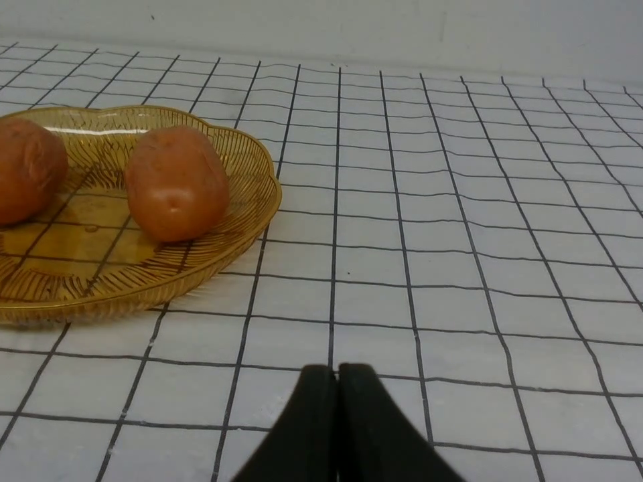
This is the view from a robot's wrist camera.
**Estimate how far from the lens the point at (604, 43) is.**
about 722 mm

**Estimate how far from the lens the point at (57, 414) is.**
about 282 mm

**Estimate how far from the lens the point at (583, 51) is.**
about 730 mm

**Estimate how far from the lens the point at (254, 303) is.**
about 358 mm

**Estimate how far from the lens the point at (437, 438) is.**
about 286 mm

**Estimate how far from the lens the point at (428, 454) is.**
about 83 mm

